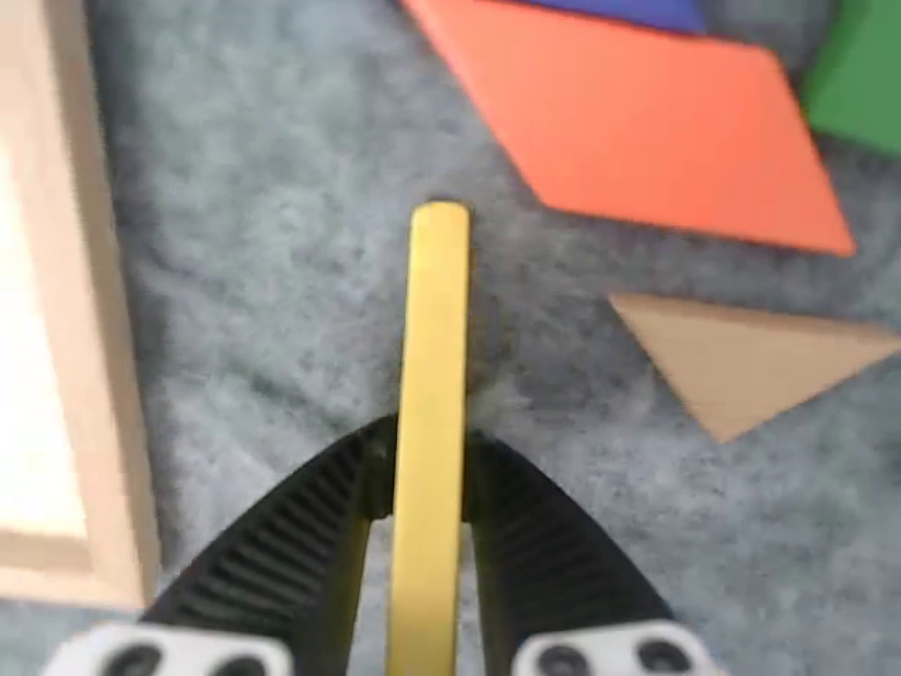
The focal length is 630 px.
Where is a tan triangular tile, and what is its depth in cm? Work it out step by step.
Position in the image: (753, 359)
Opposite edges: (740, 433), (757, 311)
Apparent span = sqrt((757 - 740)^2 + (433 - 311)^2) = 123 px
Actual span: about 2.1 cm
Distance = focal length * actual span / apparent span = 630 * 2.1 / 123 = 10.8 cm
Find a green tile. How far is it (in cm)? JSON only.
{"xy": [859, 85], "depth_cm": 8.2}
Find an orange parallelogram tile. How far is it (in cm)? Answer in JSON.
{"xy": [634, 119], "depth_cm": 8.6}
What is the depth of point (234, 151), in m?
0.097
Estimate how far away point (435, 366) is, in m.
0.096
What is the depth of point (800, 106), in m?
0.088
